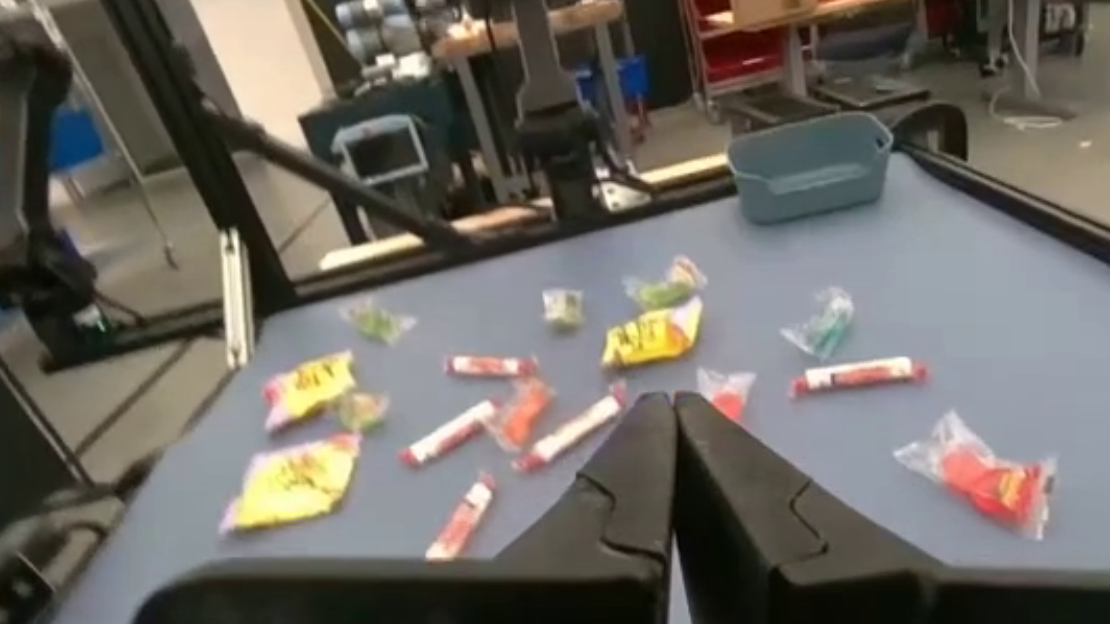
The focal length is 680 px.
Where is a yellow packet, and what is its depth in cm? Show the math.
Pixel: (658, 337)
Opposite edges: (604, 352), (700, 322)
Apparent span = √((700 - 604)² + (352 - 322)²) = 101 px
Physical span ≈ 7.4 cm
Distance = focal length × physical span / apparent span = 680 × 7.4 / 101 = 49.8 cm
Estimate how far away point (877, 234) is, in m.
0.594
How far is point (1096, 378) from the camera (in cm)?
37.6
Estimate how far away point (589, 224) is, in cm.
75.6
